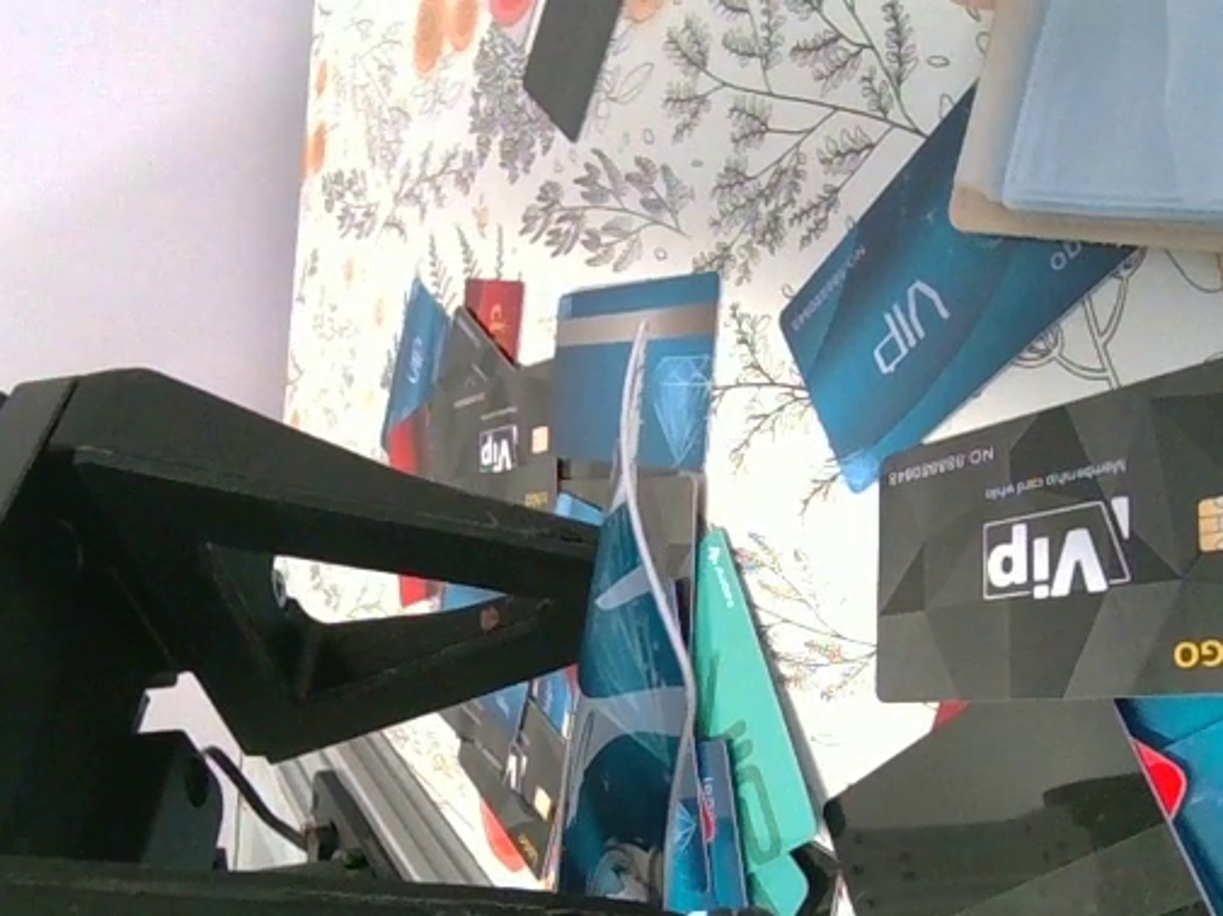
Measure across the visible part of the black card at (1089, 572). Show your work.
Physical span ≈ 5.3 cm
Edge pixels: (1079, 400), (1097, 695)
Apparent span = √((1097 − 1079)² + (695 − 400)²) = 296 px
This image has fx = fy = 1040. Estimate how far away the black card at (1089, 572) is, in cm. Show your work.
Depth = focal length × physical span / apparent span = 1040 × 5.3 / 296 = 18.6 cm
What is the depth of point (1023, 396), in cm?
19.9
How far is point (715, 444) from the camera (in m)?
0.282
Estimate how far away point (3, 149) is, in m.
0.589
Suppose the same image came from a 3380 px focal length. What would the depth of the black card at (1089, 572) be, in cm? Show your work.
Depth = focal length × physical span / apparent span = 3380 × 5.3 / 296 = 60.5 cm
